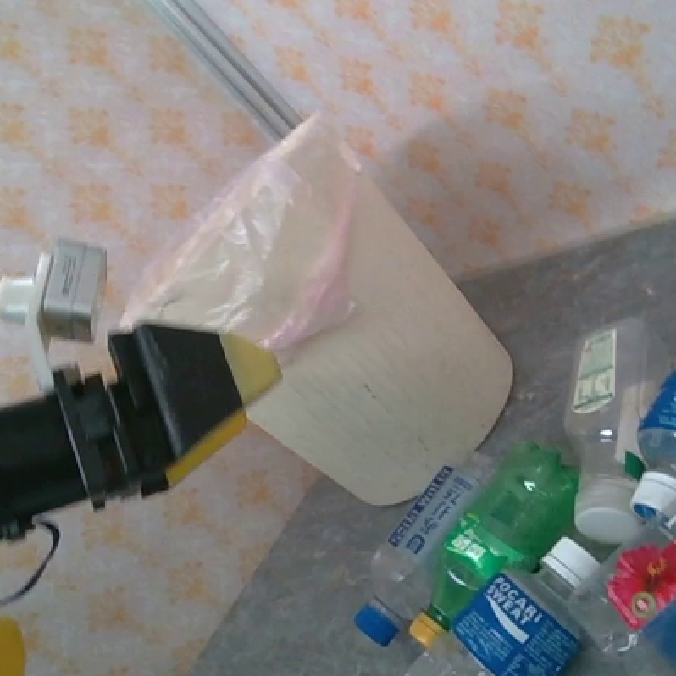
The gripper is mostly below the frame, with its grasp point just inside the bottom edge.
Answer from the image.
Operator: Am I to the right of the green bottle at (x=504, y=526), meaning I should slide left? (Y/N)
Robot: N
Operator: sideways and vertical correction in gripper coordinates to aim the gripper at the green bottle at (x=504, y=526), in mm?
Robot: right by 96, down by 192
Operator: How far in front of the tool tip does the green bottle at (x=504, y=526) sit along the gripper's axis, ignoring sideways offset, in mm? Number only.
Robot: 287
